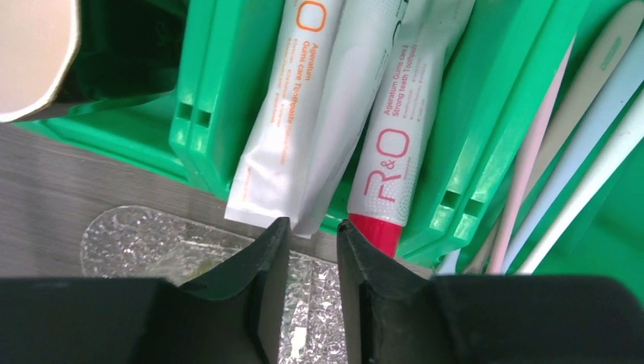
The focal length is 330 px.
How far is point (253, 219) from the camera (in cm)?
18.1
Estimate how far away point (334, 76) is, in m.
0.149
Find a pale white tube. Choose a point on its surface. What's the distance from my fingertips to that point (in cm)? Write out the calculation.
Where the fingertips would meet: at (311, 226), depth: about 14.9 cm
Pale white tube: at (372, 18), depth: about 14.6 cm
Ahead = object depth - fingertip depth = 14.6 - 14.9 = -0.3 cm
Right of the fingertips: about 2.7 cm
Down from the fingertips: about -9.3 cm
Straight-line distance = sqrt(ahead^2 + right^2 + down^2) = sqrt((-0.3)^2 + 2.7^2 + (-9.3)^2) = 9.7 cm
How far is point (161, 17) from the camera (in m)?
0.167
